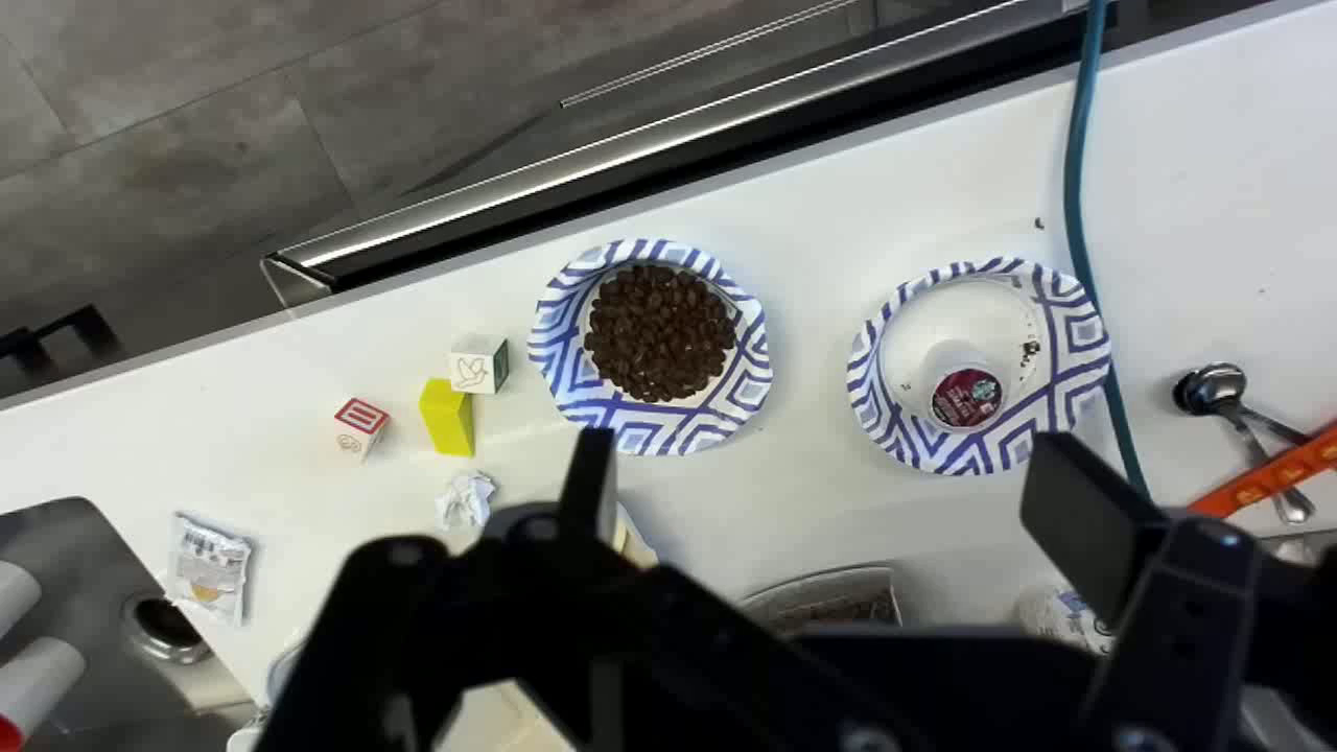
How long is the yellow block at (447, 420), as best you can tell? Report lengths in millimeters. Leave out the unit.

54

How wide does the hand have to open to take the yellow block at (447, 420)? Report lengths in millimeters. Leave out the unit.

34

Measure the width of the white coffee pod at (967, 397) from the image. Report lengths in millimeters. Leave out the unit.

49

